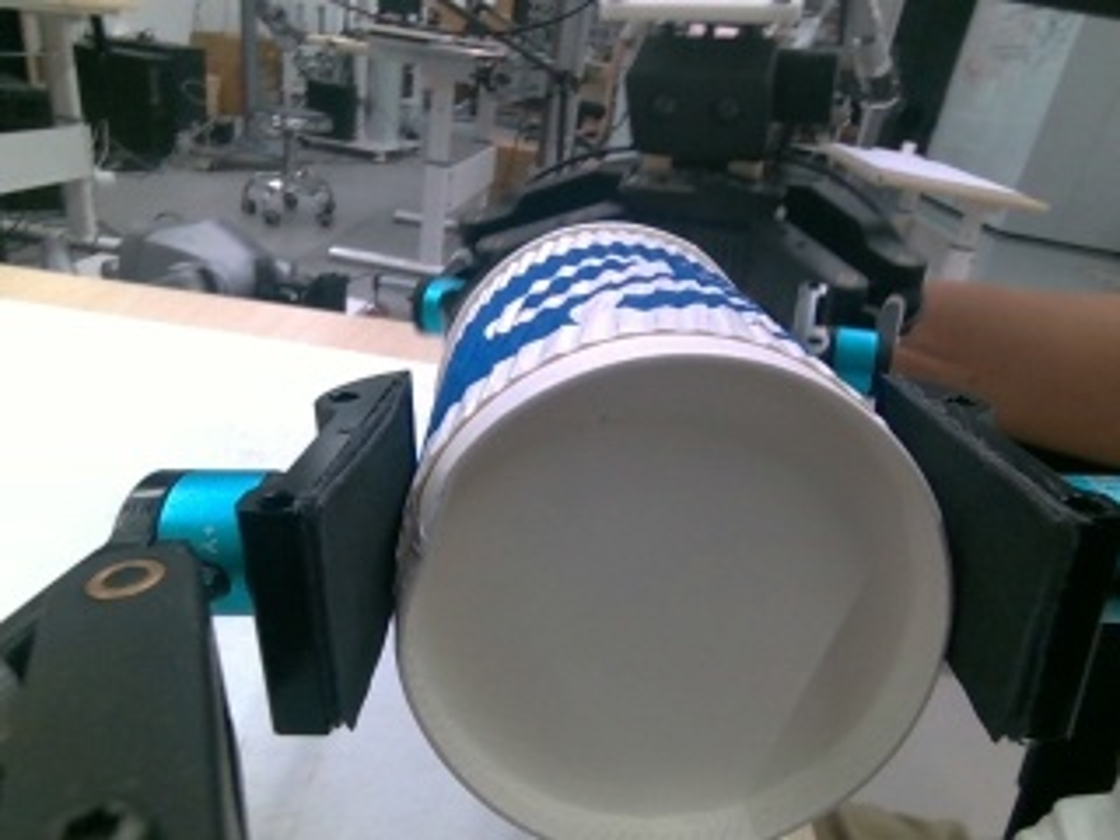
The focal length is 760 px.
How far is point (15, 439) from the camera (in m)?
0.346
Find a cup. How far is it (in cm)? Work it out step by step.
Pixel: (673, 572)
Endpoints: (407, 525), (938, 538)
Span in the image = sqrt((938 - 407)**2 + (538 - 525)**2) = 531 px
Physical span ~ 5.4 cm
Distance from the camera = focal length * physical span / span in the image = 760 * 5.4 / 531 = 7.7 cm
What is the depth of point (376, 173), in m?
4.219
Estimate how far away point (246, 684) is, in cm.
24.3
